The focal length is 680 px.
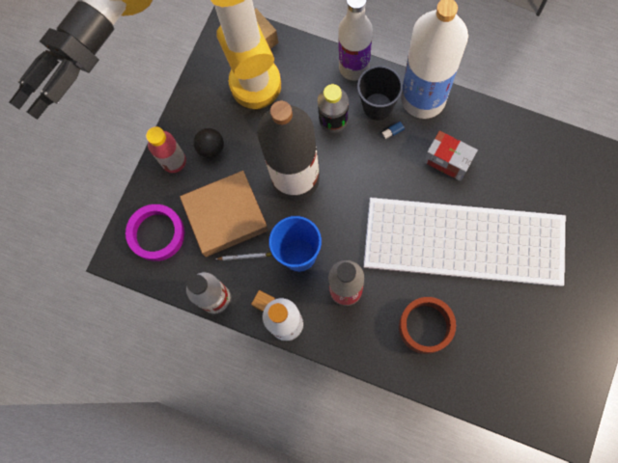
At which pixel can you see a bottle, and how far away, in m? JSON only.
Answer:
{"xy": [283, 319], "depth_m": 1.050}

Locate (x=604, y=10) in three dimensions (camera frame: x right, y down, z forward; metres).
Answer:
(1.043, -0.781, 2.359)

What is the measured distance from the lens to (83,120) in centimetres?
235.2

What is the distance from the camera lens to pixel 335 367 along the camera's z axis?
119.4 cm

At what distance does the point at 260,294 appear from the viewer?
3.936 ft

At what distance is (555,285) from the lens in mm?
1198

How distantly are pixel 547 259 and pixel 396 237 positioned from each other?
272 millimetres

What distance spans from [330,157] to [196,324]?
1.06 m

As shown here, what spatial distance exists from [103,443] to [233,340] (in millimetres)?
979

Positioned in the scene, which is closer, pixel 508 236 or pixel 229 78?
pixel 508 236

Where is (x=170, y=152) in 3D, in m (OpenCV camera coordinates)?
(-0.243, -0.138, 1.210)

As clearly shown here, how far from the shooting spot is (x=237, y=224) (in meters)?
1.23

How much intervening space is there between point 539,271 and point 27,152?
179.5cm

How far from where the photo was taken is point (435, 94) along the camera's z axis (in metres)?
1.19

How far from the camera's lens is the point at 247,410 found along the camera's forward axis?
6.877 ft

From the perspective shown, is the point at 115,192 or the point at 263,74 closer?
the point at 263,74

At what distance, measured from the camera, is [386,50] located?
2.36 metres
